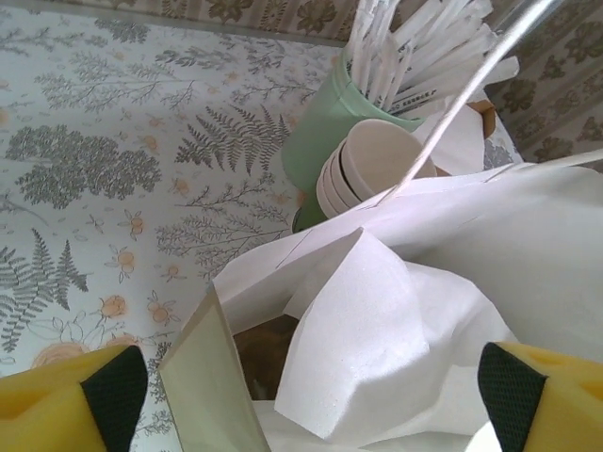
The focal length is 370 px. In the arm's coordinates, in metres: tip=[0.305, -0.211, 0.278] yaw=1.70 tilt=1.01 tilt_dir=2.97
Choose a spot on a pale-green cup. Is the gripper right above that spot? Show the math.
Pale-green cup: pixel (337, 105)
Spot straight below the gripper: (179, 403)
Offset right in the image ≈ 0.089 m
Offset up in the image ≈ 0.245 m
Image right, in the arm's axes = (cos(yaw), sin(yaw)) = (cos(1.70), sin(1.70)) = (-0.129, 0.992)
Image up, in the arm's axes = (-sin(yaw), cos(yaw)) = (-0.992, -0.129)
Move = offset right * image right + offset up * image up = 0.089 * (-0.129, 0.992) + 0.245 * (-0.992, -0.129) = (-0.255, 0.057) m
New position = tip + move = (0.305, -0.211) + (-0.255, 0.057) = (0.050, -0.154) m
Length of the move = sqrt((-0.255)^2 + 0.057^2) = 0.261 m
Lined up (within 0.02 m)? 0.261 >= 0.02, so no
